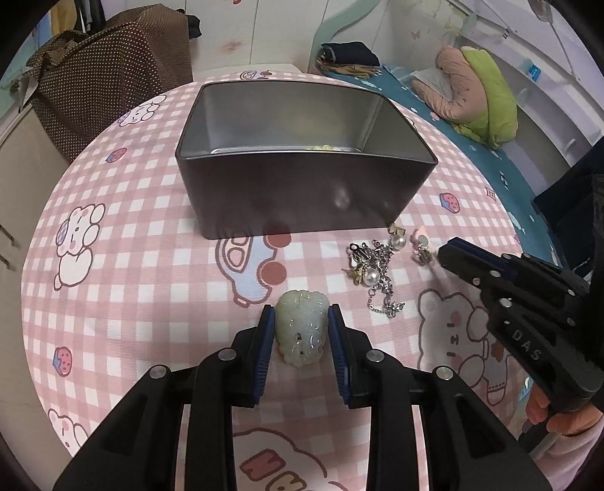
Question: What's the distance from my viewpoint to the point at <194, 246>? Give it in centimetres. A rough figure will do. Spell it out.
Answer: Fourteen centimetres

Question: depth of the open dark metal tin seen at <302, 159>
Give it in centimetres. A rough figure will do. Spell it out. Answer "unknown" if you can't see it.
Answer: Ten centimetres

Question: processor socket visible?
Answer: No

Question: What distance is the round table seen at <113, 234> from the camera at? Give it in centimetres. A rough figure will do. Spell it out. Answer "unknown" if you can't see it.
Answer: Thirteen centimetres

